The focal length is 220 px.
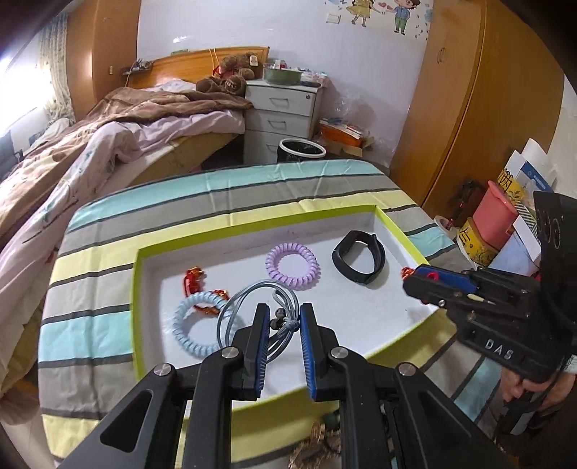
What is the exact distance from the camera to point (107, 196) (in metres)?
0.264

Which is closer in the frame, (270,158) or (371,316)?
(371,316)

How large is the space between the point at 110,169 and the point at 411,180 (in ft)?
4.387

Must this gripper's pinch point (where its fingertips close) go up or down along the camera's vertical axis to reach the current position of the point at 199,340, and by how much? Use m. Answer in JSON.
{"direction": "down", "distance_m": 0.037}

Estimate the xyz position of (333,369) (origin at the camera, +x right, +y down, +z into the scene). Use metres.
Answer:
(0.017, 0.042, 0.071)

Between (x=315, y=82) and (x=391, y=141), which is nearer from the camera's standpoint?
(x=315, y=82)

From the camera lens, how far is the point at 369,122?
1322 millimetres

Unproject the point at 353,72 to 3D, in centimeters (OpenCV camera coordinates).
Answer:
(46.3, -123.2, 108.9)

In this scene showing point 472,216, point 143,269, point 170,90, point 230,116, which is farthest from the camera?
point 170,90

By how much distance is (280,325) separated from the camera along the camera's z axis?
0.403 ft

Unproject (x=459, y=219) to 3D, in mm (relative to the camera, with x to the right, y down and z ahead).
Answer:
(805, -156, 790)

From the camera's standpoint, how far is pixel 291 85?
937 mm

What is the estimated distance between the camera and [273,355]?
0.118 m

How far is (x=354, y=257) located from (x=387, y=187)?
21.0 cm

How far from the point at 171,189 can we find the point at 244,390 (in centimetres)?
30.9

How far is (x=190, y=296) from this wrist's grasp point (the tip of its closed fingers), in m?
0.087

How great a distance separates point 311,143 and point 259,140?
12.43 inches

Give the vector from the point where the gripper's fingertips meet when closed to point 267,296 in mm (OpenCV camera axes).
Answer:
(-16, 5, 68)

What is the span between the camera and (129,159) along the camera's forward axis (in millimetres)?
564

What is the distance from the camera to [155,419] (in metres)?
0.040

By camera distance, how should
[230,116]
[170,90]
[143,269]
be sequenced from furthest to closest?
1. [170,90]
2. [230,116]
3. [143,269]

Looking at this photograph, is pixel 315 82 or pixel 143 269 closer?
pixel 143 269

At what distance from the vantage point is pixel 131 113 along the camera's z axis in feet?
2.081

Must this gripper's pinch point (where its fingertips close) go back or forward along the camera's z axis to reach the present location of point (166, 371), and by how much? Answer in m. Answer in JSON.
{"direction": "back", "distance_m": 0.070}

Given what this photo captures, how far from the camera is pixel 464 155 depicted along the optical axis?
0.623m

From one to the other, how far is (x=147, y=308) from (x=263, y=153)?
127.1 centimetres

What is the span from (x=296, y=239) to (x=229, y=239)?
7.5 centimetres
